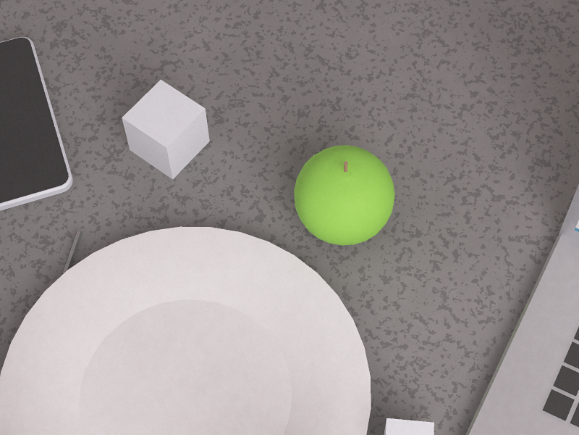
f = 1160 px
(1) Pixel [545, 97] further away than pixel [547, 364]?
Solution: Yes.
(2) For this image, determine the depth of the cube at [166, 129]. Measure in centimetres. Digits only.
Solution: 83.1
(3) Estimate depth: pixel [69, 146]. Measure in centimetres. Digits only.
Solution: 87.6
